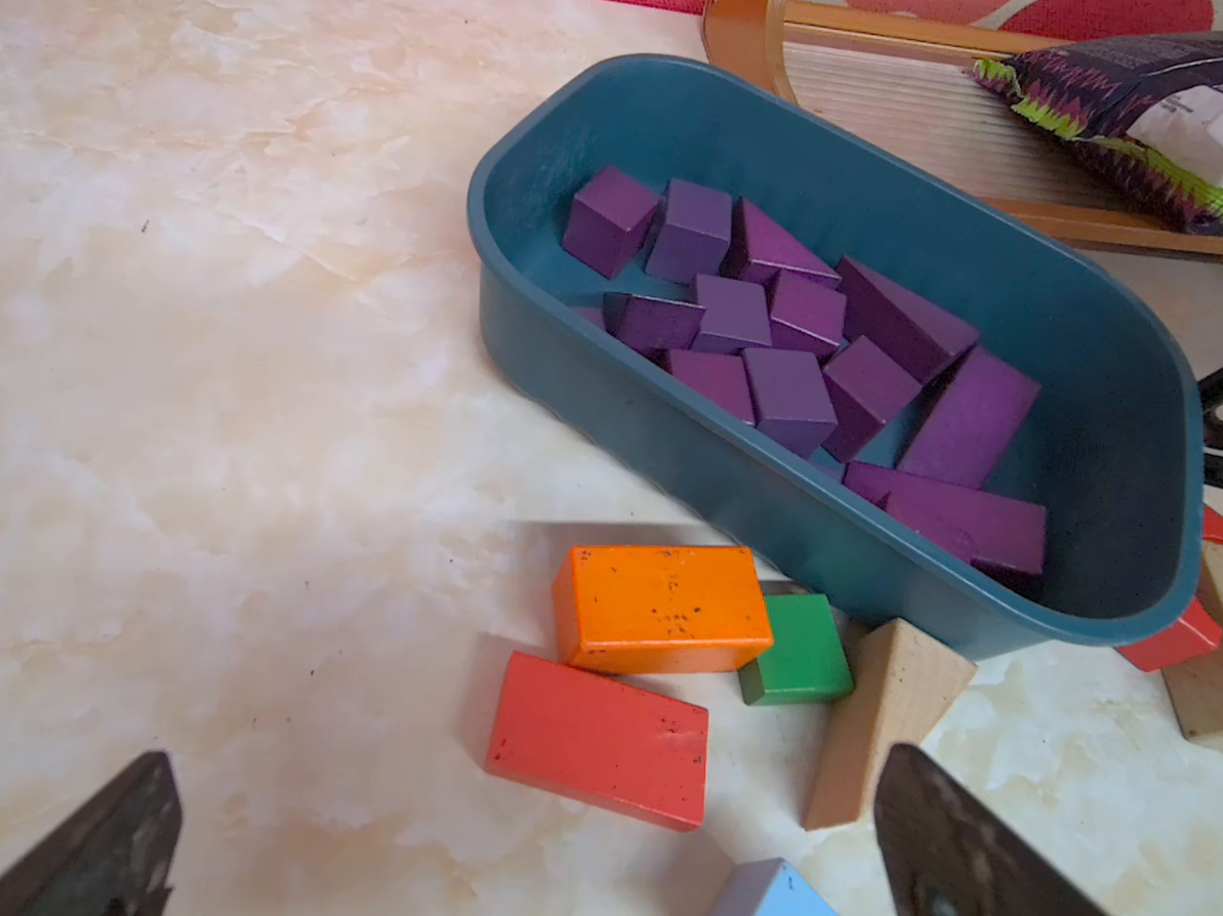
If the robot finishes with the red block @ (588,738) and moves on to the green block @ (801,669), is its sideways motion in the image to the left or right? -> right
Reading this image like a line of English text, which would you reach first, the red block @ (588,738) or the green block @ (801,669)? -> the red block
